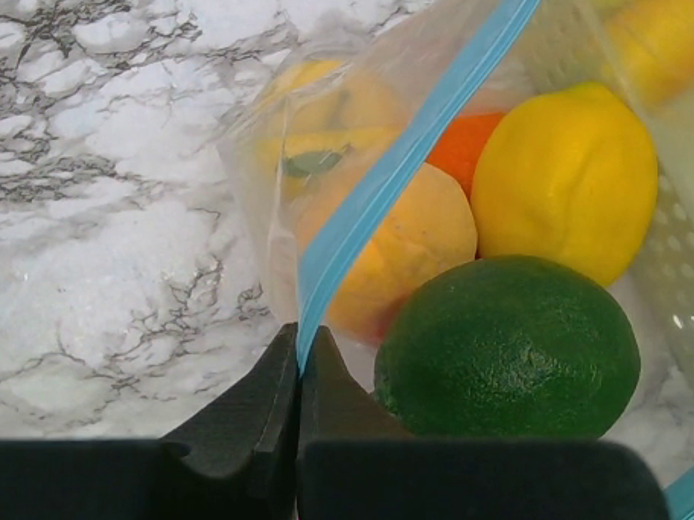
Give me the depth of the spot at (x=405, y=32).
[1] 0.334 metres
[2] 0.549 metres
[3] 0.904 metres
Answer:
1
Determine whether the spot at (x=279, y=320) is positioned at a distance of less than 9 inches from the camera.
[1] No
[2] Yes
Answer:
1
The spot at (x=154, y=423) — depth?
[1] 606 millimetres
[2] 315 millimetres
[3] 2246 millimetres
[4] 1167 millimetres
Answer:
2
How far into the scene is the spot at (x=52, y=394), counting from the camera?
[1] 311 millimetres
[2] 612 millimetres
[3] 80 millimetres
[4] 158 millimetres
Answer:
1
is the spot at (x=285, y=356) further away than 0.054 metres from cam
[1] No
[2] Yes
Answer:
2
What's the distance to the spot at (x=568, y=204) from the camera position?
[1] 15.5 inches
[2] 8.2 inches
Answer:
2
